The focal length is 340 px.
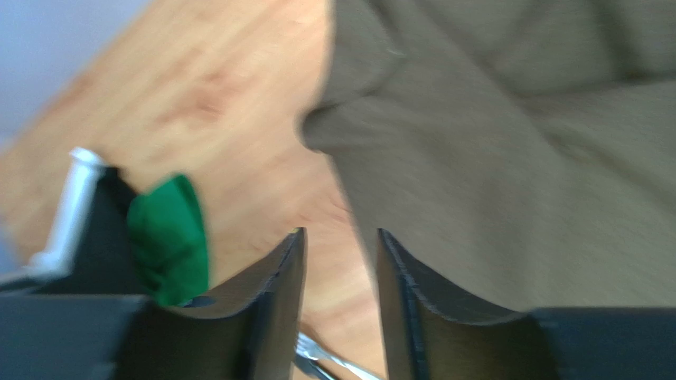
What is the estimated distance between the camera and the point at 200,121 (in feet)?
1.33

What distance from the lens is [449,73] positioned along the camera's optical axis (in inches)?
12.42

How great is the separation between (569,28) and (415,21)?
0.13m

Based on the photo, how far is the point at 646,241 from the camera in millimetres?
276

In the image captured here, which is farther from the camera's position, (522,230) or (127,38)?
(127,38)

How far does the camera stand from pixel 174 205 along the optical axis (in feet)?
1.31

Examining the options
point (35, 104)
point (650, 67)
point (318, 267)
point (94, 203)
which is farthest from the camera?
point (35, 104)

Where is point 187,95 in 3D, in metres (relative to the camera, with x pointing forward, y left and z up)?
(0.411, 0.187, 0.118)

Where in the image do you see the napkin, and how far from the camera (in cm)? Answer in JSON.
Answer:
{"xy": [508, 158], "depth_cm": 30.4}

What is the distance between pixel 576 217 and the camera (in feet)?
0.95

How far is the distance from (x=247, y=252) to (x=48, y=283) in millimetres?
178

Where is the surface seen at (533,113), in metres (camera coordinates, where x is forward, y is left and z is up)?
(0.296, -0.166, 0.070)

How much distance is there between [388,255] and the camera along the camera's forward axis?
4.43 inches

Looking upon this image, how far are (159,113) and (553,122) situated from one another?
434 mm

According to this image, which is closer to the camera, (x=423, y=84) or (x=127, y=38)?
(x=423, y=84)

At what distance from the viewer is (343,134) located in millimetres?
352

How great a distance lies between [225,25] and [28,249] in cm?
47.2

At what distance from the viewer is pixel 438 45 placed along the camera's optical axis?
0.32 metres
